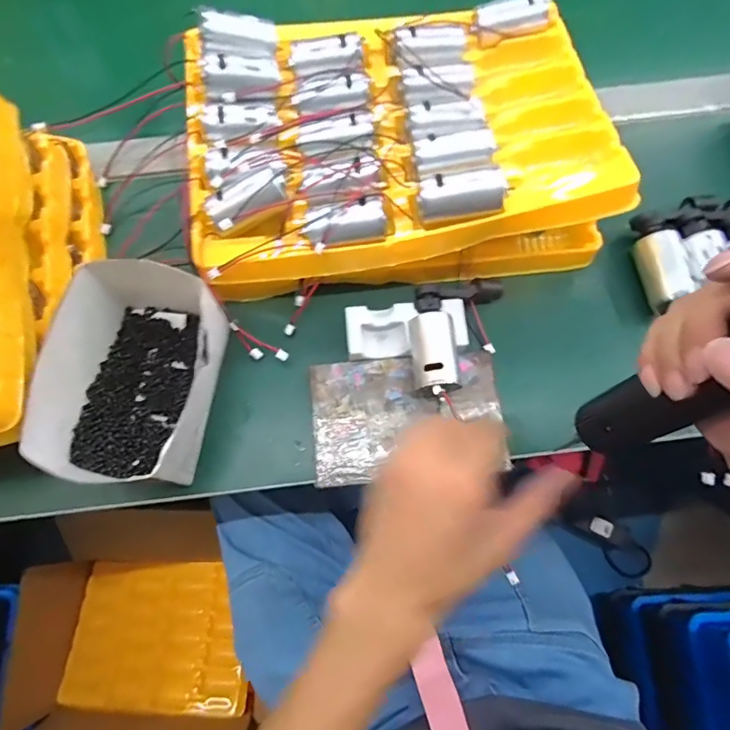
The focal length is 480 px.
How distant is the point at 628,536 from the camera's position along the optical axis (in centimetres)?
107.3

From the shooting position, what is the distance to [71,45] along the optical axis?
0.68m

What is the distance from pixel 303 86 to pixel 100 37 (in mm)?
501

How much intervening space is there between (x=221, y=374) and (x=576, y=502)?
37.38 inches

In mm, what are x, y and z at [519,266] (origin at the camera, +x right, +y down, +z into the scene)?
(133, -84, 434)

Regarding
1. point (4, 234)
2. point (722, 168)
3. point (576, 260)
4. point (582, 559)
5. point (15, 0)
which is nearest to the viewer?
point (4, 234)

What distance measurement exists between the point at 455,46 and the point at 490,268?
0.19 m

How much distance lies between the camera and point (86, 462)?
0.35 m

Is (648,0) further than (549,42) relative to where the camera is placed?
Yes

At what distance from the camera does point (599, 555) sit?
42.67 inches

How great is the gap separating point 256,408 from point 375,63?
1.031ft

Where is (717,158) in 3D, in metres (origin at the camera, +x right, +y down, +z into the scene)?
(0.336, -0.196, 0.494)

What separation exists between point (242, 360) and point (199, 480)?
4.09 inches

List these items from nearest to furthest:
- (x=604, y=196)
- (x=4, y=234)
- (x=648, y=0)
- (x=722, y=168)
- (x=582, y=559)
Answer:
(x=4, y=234), (x=604, y=196), (x=722, y=168), (x=648, y=0), (x=582, y=559)

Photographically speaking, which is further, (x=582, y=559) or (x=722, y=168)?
(x=582, y=559)

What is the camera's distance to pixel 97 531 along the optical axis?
0.83 metres

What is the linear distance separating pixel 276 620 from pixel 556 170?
0.47m

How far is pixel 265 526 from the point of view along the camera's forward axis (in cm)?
48.6

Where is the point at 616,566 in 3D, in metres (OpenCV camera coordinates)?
(0.555, 0.450, 1.080)

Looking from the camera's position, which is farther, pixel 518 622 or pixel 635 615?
pixel 635 615

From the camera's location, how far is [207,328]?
337 mm

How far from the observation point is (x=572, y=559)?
1.08m

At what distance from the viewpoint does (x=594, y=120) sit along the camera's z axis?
0.39m
